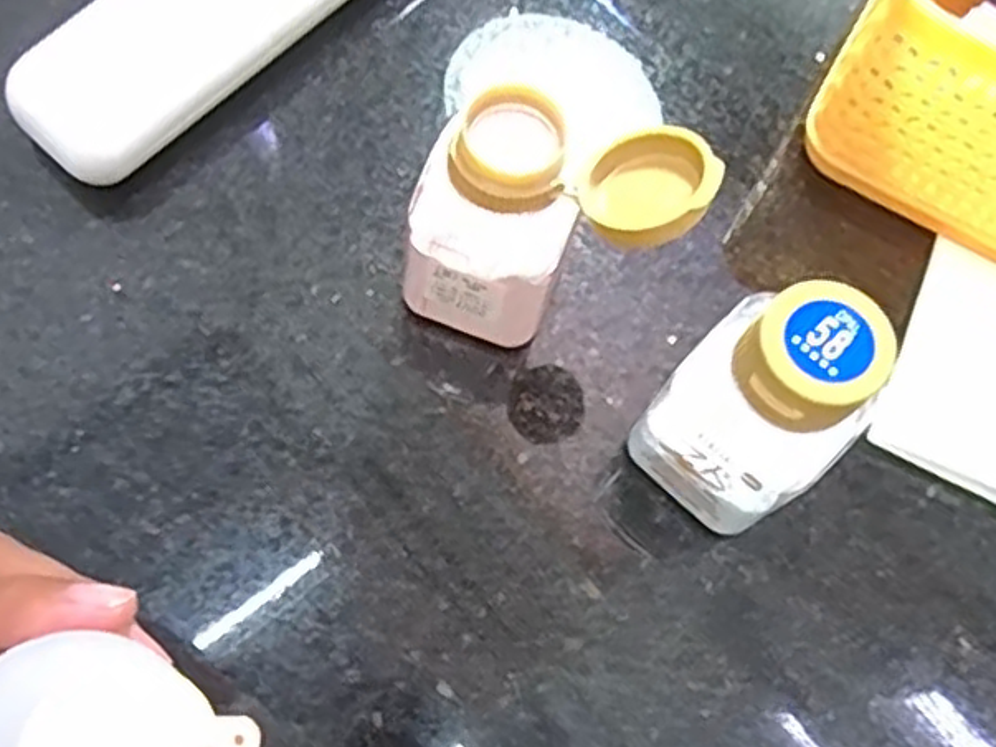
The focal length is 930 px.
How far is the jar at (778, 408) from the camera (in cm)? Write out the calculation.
Opposite edges: (672, 499), (873, 300)
Physical size ≈ 7.0 cm
Apparent size = √((873 - 672)² + (499 - 300)²) = 283 px
Distance from the camera = focal length × physical size / apparent size = 930 × 7.0 / 283 = 23.0 cm
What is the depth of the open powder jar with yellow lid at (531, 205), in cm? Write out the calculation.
Opposite edges: (435, 142), (704, 215)
Physical size ≈ 7.2 cm
Apparent size = √((704 - 435)² + (215 - 142)²) = 279 px
Distance from the camera = focal length × physical size / apparent size = 930 × 7.2 / 279 = 24.0 cm
